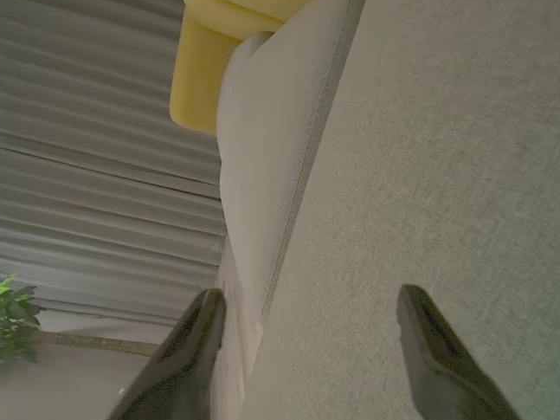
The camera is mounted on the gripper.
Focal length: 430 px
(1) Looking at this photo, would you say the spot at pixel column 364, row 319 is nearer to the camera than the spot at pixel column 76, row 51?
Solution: yep
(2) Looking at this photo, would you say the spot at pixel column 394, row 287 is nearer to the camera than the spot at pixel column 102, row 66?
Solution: yep
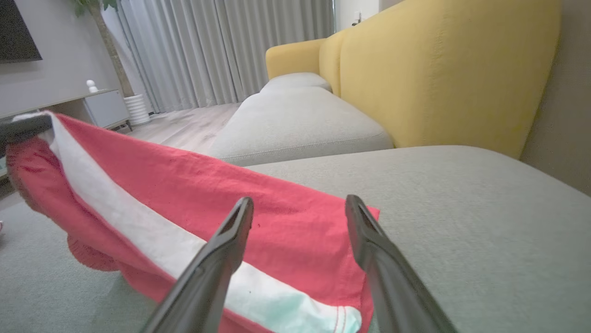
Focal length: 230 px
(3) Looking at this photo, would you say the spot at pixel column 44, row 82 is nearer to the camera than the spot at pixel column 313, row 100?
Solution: nope
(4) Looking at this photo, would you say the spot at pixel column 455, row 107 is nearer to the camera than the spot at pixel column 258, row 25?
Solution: yep
